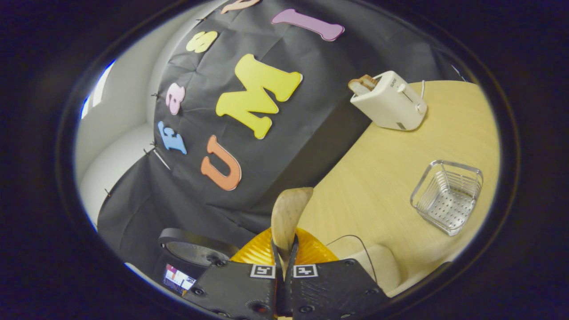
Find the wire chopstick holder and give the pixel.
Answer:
(447, 195)

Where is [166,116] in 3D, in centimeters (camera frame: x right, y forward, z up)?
(-84.4, 72.8, 46.5)

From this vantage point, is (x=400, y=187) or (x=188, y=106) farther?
(x=188, y=106)

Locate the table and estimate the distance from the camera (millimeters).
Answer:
(378, 169), 373 millimeters

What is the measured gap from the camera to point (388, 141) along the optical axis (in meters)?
0.38

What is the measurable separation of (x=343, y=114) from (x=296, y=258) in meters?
0.58

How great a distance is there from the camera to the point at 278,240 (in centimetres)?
10.3

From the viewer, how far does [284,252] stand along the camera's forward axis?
0.10 m

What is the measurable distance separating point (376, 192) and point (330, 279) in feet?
1.18

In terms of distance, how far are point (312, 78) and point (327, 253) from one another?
583 mm

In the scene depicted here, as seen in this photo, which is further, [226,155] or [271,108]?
[226,155]

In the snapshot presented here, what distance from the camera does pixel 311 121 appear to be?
1.796ft

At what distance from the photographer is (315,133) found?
22.51 inches

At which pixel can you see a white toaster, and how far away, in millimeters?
(386, 104), 260 millimeters

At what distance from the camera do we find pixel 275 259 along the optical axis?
0.272 ft

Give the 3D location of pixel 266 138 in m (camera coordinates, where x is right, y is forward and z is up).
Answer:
(-0.070, 0.644, 0.179)

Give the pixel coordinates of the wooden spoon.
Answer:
(286, 213)

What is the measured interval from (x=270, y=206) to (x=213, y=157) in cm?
49.1

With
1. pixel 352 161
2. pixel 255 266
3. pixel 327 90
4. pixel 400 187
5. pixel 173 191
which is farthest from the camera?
pixel 173 191

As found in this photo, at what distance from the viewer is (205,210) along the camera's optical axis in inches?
39.81

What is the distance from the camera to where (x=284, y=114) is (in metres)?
0.56
